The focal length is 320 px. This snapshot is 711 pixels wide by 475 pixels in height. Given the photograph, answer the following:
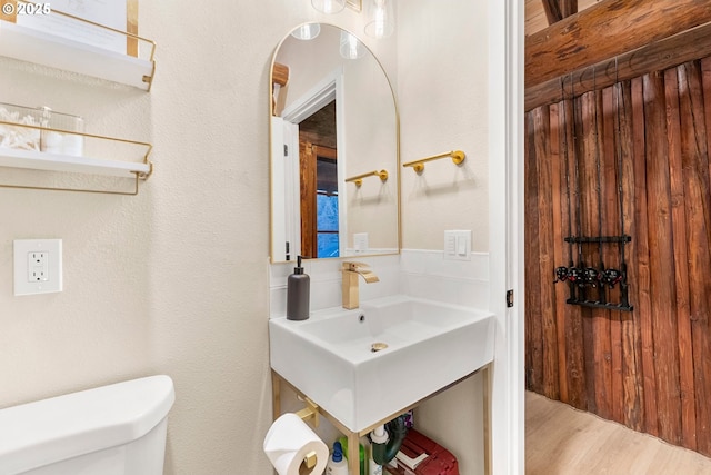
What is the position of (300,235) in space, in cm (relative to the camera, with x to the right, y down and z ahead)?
(-21, -1, 120)

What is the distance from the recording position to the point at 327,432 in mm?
1270

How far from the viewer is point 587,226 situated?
84.4 inches

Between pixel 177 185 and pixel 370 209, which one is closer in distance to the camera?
pixel 177 185

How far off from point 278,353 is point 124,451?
453 millimetres

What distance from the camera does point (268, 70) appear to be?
1125mm

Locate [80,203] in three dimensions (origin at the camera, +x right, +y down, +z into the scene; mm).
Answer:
(-700, -88, 814)

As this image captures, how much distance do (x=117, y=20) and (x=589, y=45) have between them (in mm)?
2083

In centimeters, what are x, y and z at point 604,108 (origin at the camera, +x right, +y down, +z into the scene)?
(162, -84, 208)

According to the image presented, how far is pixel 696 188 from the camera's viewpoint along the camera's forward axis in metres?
1.75

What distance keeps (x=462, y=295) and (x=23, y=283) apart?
1321 millimetres

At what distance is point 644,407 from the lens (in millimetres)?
1941

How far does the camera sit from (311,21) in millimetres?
1245

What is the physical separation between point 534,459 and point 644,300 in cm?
115

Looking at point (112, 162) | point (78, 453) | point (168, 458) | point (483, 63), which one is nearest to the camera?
point (78, 453)

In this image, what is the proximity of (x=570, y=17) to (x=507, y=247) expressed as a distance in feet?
4.83

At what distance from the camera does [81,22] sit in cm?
77

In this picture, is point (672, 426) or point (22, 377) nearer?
point (22, 377)

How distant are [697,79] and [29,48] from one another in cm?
283

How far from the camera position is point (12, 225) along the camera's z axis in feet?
2.42

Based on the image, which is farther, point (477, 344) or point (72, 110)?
point (477, 344)

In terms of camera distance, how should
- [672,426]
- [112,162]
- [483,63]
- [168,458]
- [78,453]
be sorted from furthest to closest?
[672,426] > [483,63] > [168,458] > [112,162] > [78,453]

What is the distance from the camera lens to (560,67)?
72.7 inches
